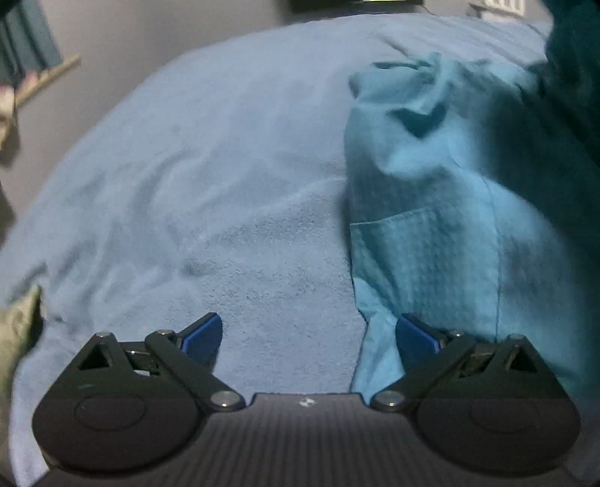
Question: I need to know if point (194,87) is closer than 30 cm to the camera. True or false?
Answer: False.

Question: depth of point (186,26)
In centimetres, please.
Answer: 136.1

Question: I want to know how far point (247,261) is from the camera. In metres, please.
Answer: 0.190

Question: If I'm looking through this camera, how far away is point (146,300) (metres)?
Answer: 0.185

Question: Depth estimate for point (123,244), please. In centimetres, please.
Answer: 20.8

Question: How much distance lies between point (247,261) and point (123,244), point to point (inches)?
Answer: 4.8

